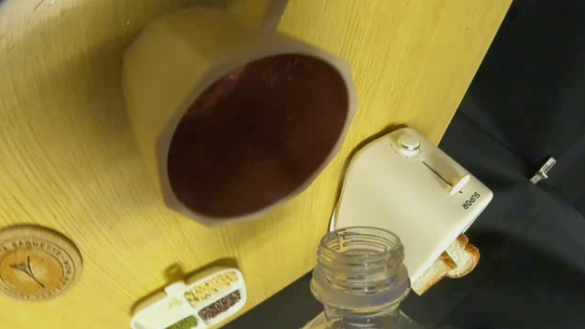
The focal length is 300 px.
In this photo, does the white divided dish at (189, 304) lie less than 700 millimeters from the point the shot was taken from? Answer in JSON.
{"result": true}
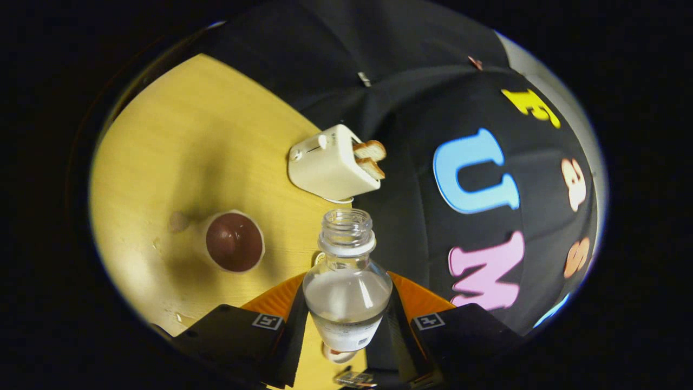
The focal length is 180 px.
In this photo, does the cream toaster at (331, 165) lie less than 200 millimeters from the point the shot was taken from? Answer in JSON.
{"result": false}
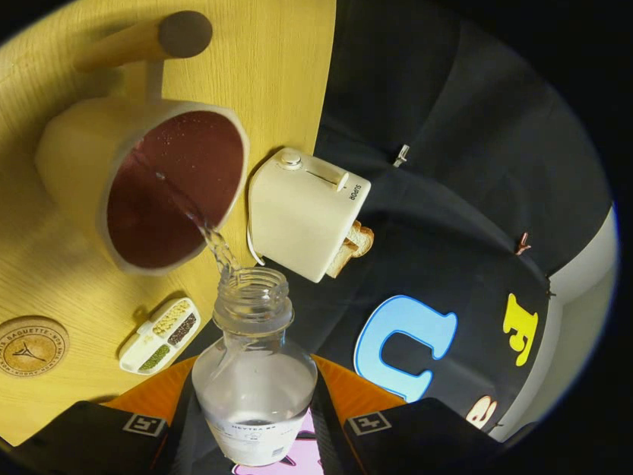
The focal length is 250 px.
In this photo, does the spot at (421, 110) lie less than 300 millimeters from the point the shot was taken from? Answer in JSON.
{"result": false}
